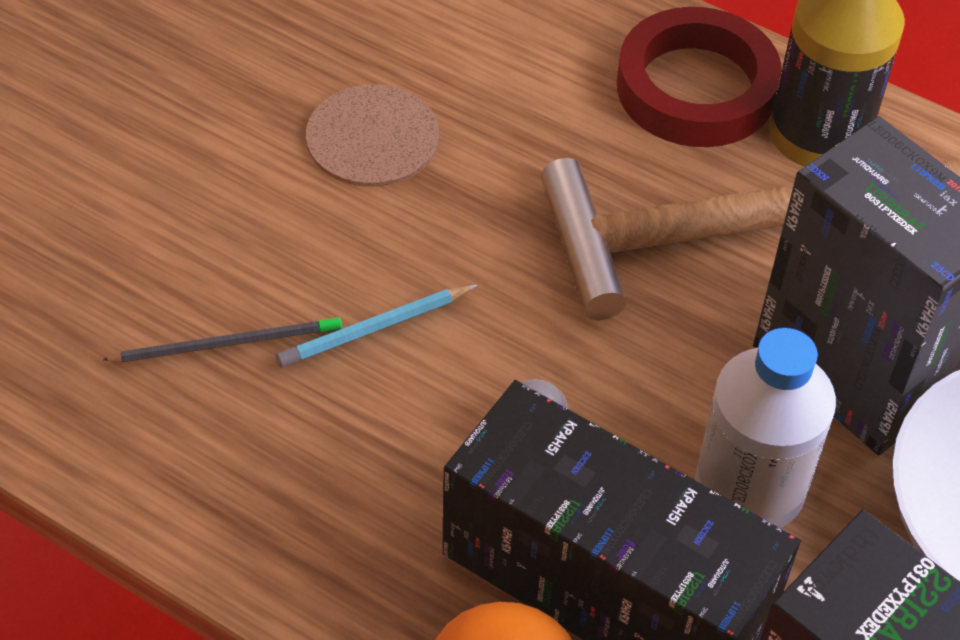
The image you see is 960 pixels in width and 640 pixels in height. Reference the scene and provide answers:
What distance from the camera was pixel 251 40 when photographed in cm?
120.2

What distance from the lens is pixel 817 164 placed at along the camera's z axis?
0.932 metres

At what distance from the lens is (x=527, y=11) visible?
4.023 feet

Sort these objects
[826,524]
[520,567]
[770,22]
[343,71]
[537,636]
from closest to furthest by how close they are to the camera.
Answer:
[537,636] < [520,567] < [826,524] < [343,71] < [770,22]

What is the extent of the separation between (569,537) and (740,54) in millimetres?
452

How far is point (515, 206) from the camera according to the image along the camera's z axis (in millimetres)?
1119

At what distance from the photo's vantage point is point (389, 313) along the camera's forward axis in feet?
3.457

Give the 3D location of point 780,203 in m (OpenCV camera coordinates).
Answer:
(0.188, -0.073, 1.094)

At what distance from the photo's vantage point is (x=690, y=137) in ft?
3.762

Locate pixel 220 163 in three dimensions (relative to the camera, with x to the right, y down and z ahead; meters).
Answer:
(-0.168, -0.102, 1.134)

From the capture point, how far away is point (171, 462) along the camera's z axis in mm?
998

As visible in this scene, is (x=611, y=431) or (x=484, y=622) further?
(x=611, y=431)

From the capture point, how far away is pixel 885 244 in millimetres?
902

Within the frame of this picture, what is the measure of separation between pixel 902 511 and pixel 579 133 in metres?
0.362

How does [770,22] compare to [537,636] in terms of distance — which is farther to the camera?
[770,22]

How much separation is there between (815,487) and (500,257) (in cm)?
24.3

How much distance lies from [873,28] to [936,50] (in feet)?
3.581
